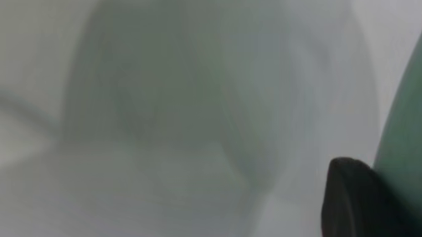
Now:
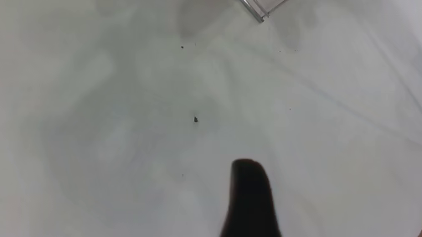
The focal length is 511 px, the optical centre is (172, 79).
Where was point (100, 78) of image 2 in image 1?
out of view
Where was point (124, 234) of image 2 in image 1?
[148, 87]
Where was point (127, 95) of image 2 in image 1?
out of view
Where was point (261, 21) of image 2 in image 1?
out of view
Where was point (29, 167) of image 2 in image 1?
out of view
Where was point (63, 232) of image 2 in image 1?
[52, 86]
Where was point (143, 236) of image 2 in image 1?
[176, 90]
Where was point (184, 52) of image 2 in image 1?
out of view
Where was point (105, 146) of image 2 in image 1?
out of view
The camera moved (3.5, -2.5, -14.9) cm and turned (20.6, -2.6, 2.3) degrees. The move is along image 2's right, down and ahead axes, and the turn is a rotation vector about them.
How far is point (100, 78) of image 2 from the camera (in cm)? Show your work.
Match in image 1: out of view, so can't triangulate
Estimated depth: about 39.8 cm
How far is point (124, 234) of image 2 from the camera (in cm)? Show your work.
Match in image 1: (148, 87)
Lens distortion: small
Corrected for the turn = (148, 87) rotated by (-20.6, 2.6, -2.3) degrees = (175, 281)
Shift in x = 175 - 124 = 51 px
Pixels from centre = 175 - 172 = 3 px
Depth = (focal length * move right - pixels from centre * move ahead) / shift = (511 * 3.5 - 3 * (-14.9)) / 51 = (1788.5 - (-44.7)) / 51 = 1833.2 / 51 = 35.9 cm
